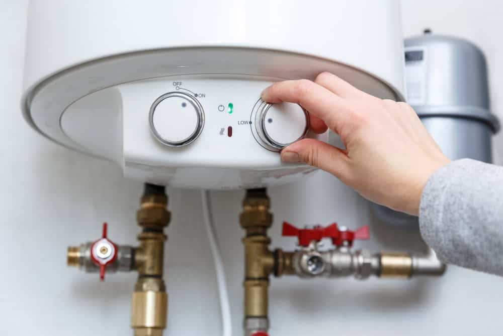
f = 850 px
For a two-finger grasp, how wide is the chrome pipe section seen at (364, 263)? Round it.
Looks like 3 centimetres.
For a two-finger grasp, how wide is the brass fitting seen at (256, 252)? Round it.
Looks like 3 centimetres.
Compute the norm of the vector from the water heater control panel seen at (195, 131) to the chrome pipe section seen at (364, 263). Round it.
roughly 31 centimetres
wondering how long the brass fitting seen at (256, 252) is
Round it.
I'd put the brass fitting seen at (256, 252) at 14 centimetres.
